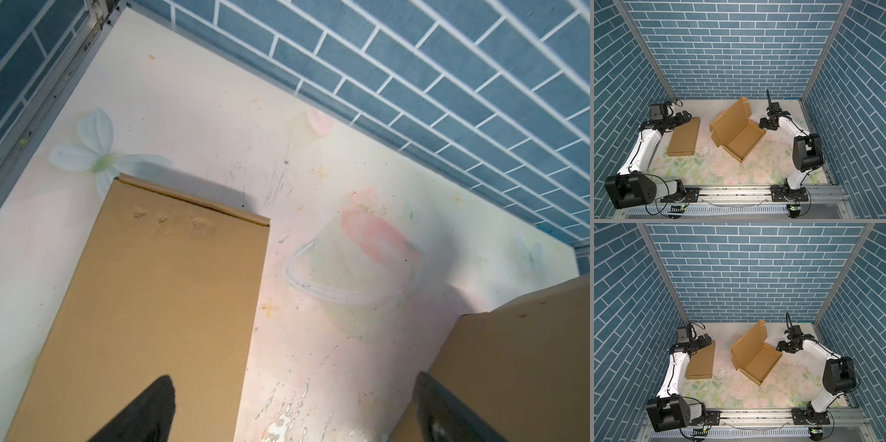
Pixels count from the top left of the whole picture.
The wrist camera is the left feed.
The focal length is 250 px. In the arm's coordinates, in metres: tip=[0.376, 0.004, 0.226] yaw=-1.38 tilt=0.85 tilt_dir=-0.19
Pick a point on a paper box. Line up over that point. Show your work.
Paper box: pixel (541, 364)
Going straight down, the gripper lands at: (220, 349)
Error right in the picture ≈ 0.304 m
Error up in the picture ≈ -0.017 m
Picture right, in the arm's axes = (cos(yaw), sin(yaw)) = (cos(-1.38), sin(-1.38)) = (0.190, -0.982)
Picture up, in the arm's axes = (-sin(yaw), cos(yaw)) = (0.982, 0.190)
Move = error right × picture right + error up × picture up = 0.304 × (0.190, -0.982) + (-0.017) × (0.982, 0.190) = (0.041, -0.302) m
New position = tip + move = (0.376, 0.004) + (0.041, -0.302) = (0.417, -0.298) m
Length of the move = √(0.041² + (-0.302)²) = 0.305 m
Lined up before moving (within 0.02 m)? 0.305 ≥ 0.02, so no
